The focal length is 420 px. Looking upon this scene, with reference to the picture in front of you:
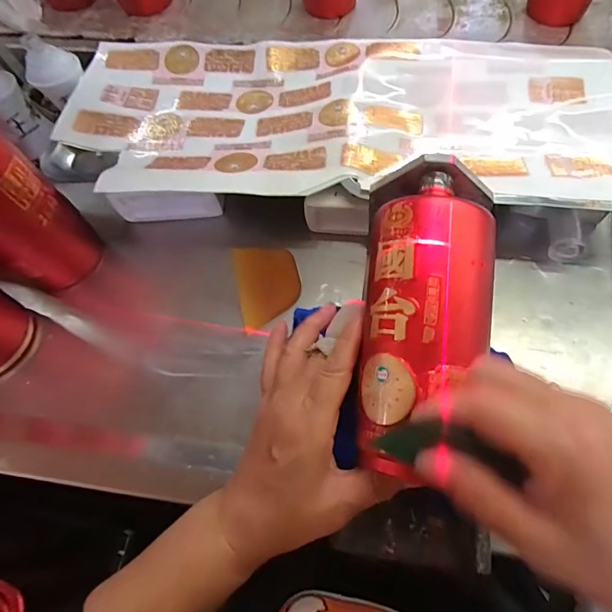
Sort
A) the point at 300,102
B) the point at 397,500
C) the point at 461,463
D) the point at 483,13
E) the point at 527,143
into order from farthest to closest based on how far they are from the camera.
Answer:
the point at 483,13 → the point at 300,102 → the point at 527,143 → the point at 397,500 → the point at 461,463

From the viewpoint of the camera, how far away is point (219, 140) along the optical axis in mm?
429

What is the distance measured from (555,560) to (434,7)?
61.5cm

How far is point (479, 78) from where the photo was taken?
1.321 feet

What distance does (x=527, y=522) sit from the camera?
0.173 metres

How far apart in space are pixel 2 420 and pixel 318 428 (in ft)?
0.952

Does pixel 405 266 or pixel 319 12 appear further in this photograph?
pixel 319 12

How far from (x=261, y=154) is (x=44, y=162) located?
0.695ft

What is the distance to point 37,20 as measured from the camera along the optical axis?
39.8 centimetres

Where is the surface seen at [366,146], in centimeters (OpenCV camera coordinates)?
(6.2, -16.0, 38.6)

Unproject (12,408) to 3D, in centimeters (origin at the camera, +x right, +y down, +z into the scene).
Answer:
(-29.1, 9.5, 47.6)

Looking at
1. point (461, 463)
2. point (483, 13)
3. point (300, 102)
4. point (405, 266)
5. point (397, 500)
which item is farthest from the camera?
point (483, 13)

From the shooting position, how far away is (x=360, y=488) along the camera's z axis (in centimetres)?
26.1

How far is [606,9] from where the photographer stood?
459 mm

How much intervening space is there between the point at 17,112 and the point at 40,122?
3.4cm

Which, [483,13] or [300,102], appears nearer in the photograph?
[300,102]

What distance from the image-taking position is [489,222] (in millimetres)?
266

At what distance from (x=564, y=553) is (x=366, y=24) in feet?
1.930

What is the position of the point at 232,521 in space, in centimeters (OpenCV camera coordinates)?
(-4.0, 12.2, 27.3)

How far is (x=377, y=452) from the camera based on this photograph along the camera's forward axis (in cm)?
25.9

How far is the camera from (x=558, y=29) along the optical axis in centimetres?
46.4

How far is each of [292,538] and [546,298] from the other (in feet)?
0.933

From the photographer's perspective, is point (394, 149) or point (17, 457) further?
point (17, 457)
